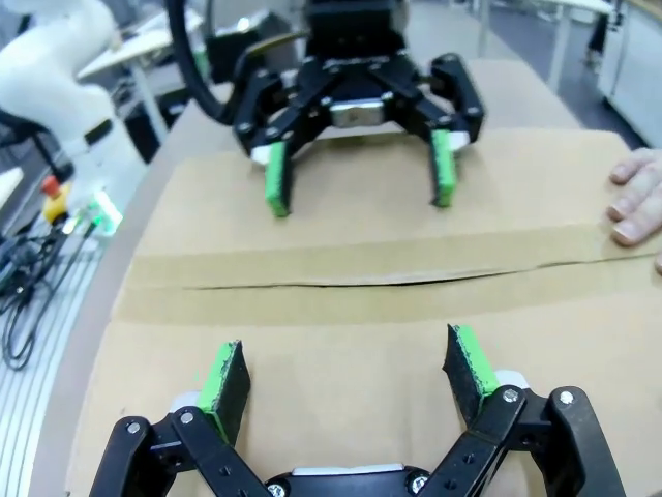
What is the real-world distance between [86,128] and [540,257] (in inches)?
23.77

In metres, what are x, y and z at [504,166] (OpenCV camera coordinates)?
(0.108, -0.057, 0.214)

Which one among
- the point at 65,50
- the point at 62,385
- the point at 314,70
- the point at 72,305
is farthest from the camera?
the point at 72,305

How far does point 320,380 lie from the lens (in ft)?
0.484

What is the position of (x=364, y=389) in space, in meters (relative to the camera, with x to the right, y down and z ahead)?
(0.013, 0.052, 0.142)

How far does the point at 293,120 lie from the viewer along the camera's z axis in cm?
20.8

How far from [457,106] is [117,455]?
231 mm

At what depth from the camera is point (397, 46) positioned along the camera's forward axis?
0.207 meters

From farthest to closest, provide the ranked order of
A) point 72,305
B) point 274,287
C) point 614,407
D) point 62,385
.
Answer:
point 72,305
point 62,385
point 274,287
point 614,407

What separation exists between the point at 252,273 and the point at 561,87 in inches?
106.70

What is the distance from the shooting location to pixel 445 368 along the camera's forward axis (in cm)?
14.1

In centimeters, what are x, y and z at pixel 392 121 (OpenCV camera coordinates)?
(3.8, -8.4, 22.1)

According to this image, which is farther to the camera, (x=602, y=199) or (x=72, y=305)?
(x=72, y=305)

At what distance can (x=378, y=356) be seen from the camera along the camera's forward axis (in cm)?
15.0

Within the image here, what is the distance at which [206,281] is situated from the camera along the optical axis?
189 millimetres

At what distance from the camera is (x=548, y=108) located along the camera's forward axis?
1.450ft

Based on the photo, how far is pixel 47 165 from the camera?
242.8 cm

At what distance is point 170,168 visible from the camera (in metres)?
0.456

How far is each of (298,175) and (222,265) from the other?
3.07 inches

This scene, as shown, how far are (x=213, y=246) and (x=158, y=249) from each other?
0.123 feet

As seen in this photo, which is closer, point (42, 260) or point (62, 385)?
point (62, 385)

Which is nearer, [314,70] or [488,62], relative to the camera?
[314,70]

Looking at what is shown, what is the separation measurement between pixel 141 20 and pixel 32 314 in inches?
176.27
